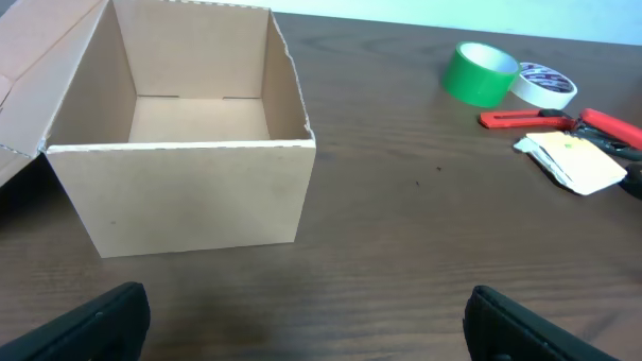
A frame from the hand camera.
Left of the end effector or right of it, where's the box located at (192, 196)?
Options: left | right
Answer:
left
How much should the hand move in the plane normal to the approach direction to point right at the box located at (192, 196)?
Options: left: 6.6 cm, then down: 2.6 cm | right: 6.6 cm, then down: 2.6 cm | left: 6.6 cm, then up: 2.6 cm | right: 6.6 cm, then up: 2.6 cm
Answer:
left: 6.6 cm, then down: 2.6 cm
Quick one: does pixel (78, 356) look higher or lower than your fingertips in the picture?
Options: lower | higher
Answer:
lower
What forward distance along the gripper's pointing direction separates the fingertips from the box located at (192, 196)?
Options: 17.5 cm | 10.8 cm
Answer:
10.8 cm
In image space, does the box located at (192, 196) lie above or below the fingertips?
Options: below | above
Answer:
above
